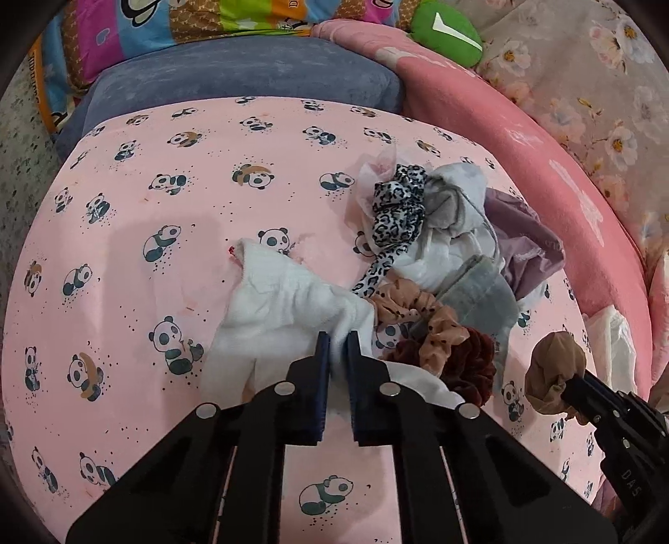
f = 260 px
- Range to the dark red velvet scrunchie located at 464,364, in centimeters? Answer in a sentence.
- I'd say 12.3 cm.
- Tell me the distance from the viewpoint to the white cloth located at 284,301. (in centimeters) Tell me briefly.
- About 12.8 cm from the camera.
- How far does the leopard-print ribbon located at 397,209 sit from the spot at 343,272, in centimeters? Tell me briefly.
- Roughly 5.3 cm in a straight line.
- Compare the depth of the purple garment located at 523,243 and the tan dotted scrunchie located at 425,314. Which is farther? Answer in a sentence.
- The purple garment is deeper.
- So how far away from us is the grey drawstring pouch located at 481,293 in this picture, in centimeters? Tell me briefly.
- About 14.5 cm from the camera.
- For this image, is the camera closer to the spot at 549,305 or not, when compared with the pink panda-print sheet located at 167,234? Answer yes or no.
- no
